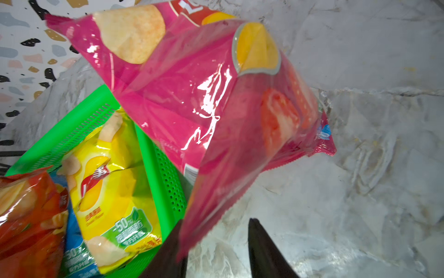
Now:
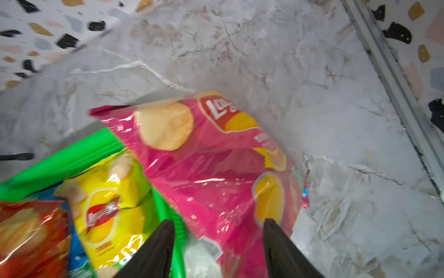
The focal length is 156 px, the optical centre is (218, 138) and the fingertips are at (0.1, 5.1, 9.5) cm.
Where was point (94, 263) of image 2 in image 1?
[84, 234]
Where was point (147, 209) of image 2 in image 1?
[139, 173]
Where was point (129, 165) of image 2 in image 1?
[119, 124]
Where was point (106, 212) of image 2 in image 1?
[95, 176]
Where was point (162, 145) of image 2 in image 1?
[130, 57]
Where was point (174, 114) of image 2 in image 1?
[140, 13]
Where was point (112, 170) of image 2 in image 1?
[102, 131]
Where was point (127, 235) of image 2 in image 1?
[117, 199]
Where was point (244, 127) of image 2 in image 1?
[221, 19]
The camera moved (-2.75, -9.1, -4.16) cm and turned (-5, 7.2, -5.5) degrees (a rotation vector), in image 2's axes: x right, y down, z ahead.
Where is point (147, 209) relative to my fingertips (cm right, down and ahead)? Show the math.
Same point in image 1: (139, 173)
Lens distortion: small
Without the rotation = (139, 173) rotated by (5, -7.2, 5.5) degrees = (111, 152)
Shift in y = 152 - 209 = -57 px
Pixels from centre = 152 - 138 = 14 px
Depth = (focal length × move down - pixels from centre × move ahead) / shift = (156 × (-9.1) - 14 × (-4.16)) / (-57) = (-1419.6 - (-58.24)) / (-57) = -1361.36 / (-57) = 23.9 cm
Right of the camera ≈ -11.0 cm
Down from the camera ≈ 10.2 cm
Offset = (right, down, depth) - fingertips = (-11.0, 10.2, 23.9) - (0.1, 5.1, 9.5) = (-11.1, 5.1, 14.4) cm
If I closed now, would that point be between the fingertips? no
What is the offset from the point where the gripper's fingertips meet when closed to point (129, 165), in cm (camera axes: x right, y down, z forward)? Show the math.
Same point in image 1: (119, 124)
Lens distortion: small
Without the rotation = (119, 124) rotated by (5, -7.2, 5.5) degrees = (90, 97)
Shift in y = 97 - 165 = -68 px
Pixels from centre = 97 - 138 = -41 px
Depth = (focal length × move down - pixels from centre × move ahead) / shift = (156 × (-9.1) - (-41) × (-4.16)) / (-68) = (-1419.6 - 170.56) / (-68) = -1590.16 / (-68) = 23.4 cm
Right of the camera ≈ -13.4 cm
Down from the camera ≈ 3.8 cm
Offset = (right, down, depth) - fingertips = (-13.4, 3.8, 23.4) - (0.1, 5.1, 9.5) = (-13.5, -1.3, 13.9) cm
If I closed now, would that point be between the fingertips? no
